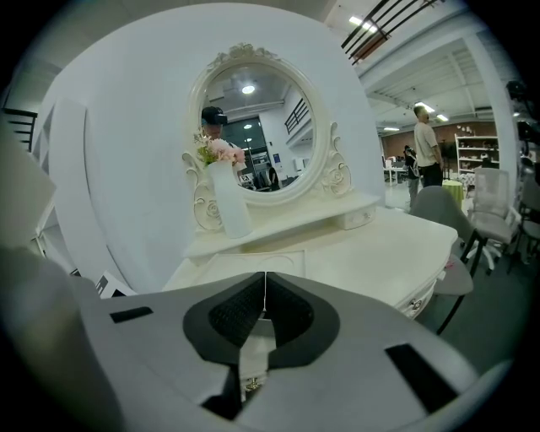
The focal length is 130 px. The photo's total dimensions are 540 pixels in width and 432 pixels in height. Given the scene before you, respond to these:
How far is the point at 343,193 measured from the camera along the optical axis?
50.1cm

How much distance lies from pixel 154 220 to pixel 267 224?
47.9 cm

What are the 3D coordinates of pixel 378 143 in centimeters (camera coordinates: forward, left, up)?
(50.9, -58.4, 37.1)

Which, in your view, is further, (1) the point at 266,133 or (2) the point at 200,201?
(1) the point at 266,133

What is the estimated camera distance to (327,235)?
1.420 feet

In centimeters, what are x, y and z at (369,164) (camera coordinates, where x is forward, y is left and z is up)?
(51.3, -49.7, 23.7)

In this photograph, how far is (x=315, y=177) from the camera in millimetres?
476

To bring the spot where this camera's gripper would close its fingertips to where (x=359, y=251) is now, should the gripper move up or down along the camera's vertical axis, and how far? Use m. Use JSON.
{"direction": "down", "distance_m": 0.057}

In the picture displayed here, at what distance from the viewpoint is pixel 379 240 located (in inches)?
12.43

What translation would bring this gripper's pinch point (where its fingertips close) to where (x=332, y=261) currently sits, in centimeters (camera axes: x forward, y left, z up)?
(20.5, -17.8, -8.1)

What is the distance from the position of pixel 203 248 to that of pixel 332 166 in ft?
1.860

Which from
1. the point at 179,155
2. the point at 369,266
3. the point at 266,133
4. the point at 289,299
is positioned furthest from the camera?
the point at 266,133

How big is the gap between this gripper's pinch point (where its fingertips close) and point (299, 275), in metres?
0.127

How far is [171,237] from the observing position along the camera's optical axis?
457 millimetres

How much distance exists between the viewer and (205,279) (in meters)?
0.247

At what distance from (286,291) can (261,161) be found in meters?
5.354

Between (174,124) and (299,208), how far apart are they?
59.6 centimetres

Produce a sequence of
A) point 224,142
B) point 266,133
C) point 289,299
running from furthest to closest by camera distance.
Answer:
point 266,133 > point 224,142 > point 289,299

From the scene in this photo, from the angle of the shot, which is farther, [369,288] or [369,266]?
[369,266]

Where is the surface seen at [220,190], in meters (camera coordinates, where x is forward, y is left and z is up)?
(0.370, 0.149, 0.069)

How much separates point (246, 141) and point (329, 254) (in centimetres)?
550.2

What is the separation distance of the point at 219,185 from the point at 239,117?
5803mm

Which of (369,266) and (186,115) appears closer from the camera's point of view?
(369,266)

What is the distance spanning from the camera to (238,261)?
11.42 inches

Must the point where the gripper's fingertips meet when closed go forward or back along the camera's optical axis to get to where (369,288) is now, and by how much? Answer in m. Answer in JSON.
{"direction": "forward", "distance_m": 0.094}

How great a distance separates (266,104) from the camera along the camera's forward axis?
445.2cm

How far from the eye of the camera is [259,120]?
4652 millimetres
